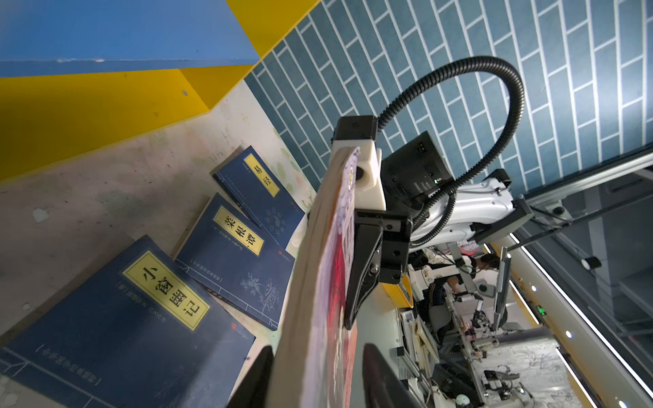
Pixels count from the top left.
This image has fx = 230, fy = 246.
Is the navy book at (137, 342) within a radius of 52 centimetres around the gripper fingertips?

yes

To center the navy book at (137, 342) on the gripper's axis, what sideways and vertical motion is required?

left by 17.0 centimetres, down by 10.4 centimetres

